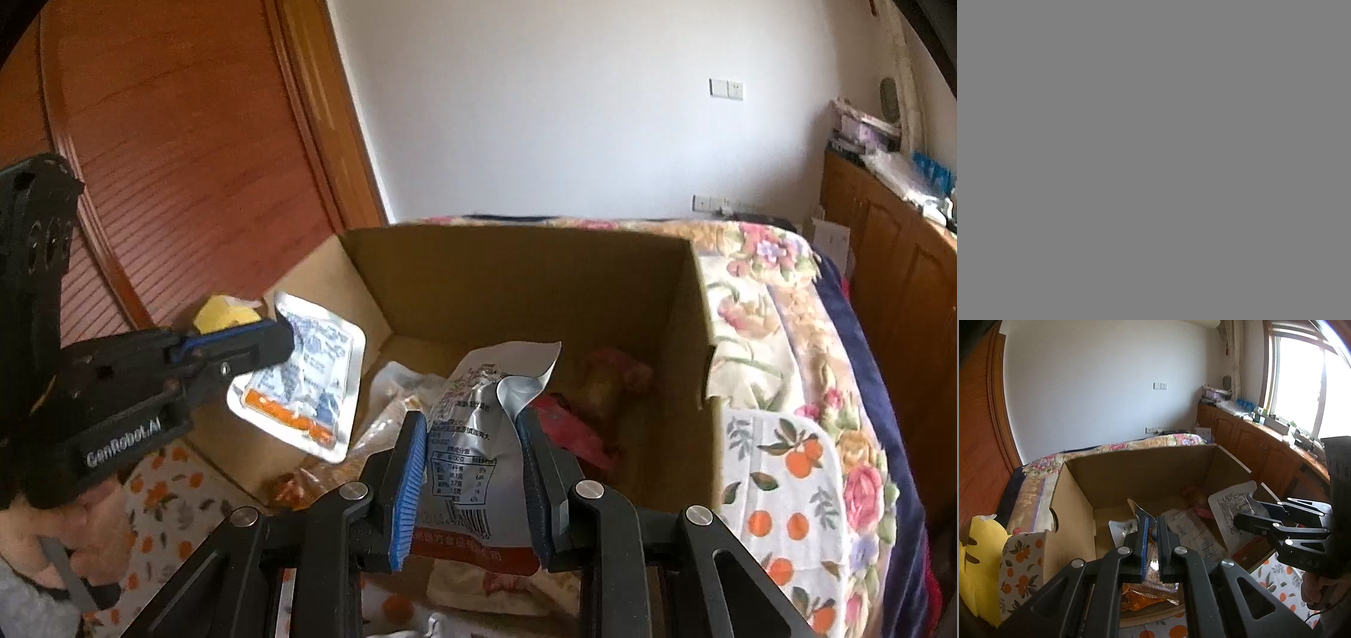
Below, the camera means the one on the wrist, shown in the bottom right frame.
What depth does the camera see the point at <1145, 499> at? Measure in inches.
12.9 inches
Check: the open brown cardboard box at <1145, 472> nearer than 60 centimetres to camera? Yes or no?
yes
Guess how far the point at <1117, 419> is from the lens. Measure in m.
1.699 metres
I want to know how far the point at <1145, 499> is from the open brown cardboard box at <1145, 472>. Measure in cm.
7.3 centimetres
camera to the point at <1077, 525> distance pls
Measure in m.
0.195 metres
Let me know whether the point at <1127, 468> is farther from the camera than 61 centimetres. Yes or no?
no
